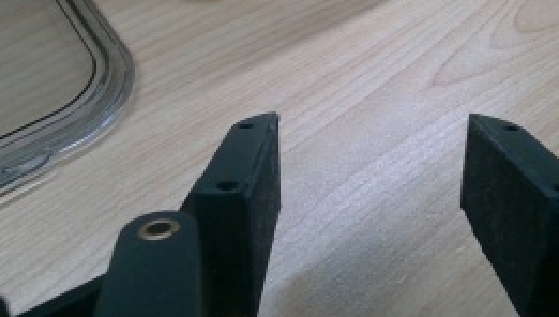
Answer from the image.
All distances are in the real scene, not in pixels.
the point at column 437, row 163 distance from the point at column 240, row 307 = 8.2 cm.
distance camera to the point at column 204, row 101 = 15.9 cm.
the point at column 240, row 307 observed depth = 8.0 cm.
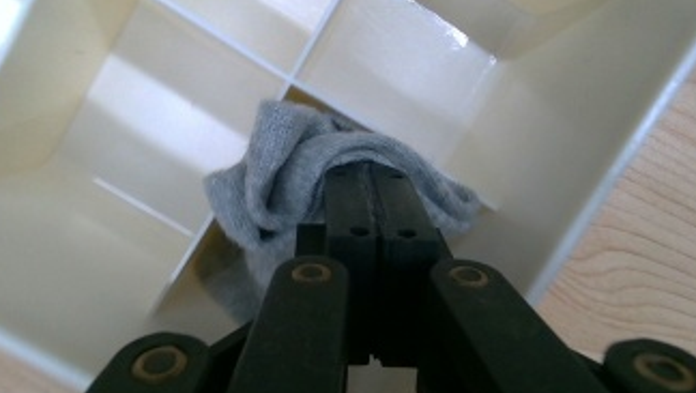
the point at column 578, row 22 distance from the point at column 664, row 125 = 6.6 cm.
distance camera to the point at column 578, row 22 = 12.5 cm.
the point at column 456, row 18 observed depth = 15.1 cm.
